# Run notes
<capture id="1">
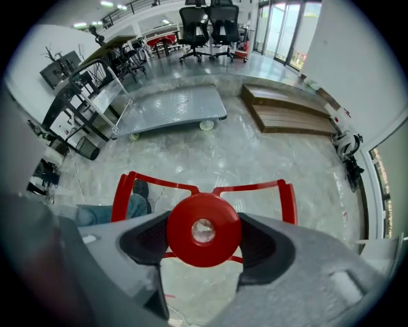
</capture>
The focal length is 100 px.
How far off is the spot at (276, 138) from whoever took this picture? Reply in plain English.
From the viewpoint of this photo, the spot at (276, 138) is 0.825 m away.
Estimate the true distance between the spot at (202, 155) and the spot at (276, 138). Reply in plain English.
The real-world distance between the spot at (202, 155) and the spot at (276, 138) is approximately 0.764 m.
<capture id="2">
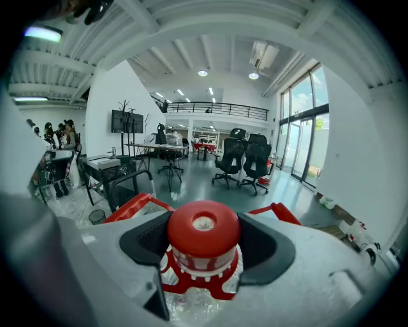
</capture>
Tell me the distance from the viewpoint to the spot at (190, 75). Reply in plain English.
Measured from the camera, the spot at (190, 75) is 5.083 m away.
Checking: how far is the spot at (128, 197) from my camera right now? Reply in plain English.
Looking through the camera, the spot at (128, 197) is about 1.116 m away.
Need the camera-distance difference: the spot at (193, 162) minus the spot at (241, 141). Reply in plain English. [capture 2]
The distance from the camera to the spot at (193, 162) minus the distance to the spot at (241, 141) comes out to 2.078 m.
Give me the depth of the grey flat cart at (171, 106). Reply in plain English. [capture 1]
The grey flat cart at (171, 106) lies at roughly 0.770 m from the camera.
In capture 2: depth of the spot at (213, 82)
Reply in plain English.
The estimated depth of the spot at (213, 82) from the camera is 5.471 m.
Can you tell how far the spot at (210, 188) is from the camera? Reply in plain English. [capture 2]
The camera sees the spot at (210, 188) at a depth of 1.853 m.
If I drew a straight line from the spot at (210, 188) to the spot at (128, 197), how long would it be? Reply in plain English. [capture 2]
The Euclidean distance from the spot at (210, 188) to the spot at (128, 197) measures 1.393 m.
